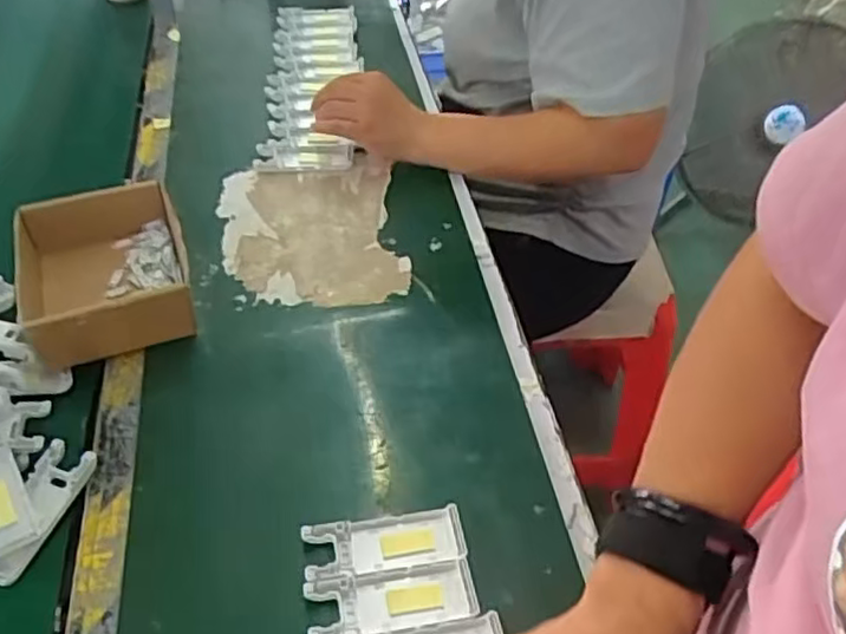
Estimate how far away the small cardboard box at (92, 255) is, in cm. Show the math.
Edge pixels: (15, 291), (187, 256)
True span ≈ 15.4 cm
Span in pixels = √((187 - 15)² + (291 - 256)²) = 176 px
Focal length ≈ 750 px
Distance = focal length · true span / span in pixels = 750 · 15.4 / 176 = 65.6 cm
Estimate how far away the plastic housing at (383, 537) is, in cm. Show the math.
Edge pixels: (305, 569), (466, 545)
True span ≈ 10.9 cm
Span in pixels = √((466 - 305)² + (569 - 545)²) = 163 px
Distance = focal length · true span / span in pixels = 750 · 10.9 / 163 = 50.2 cm
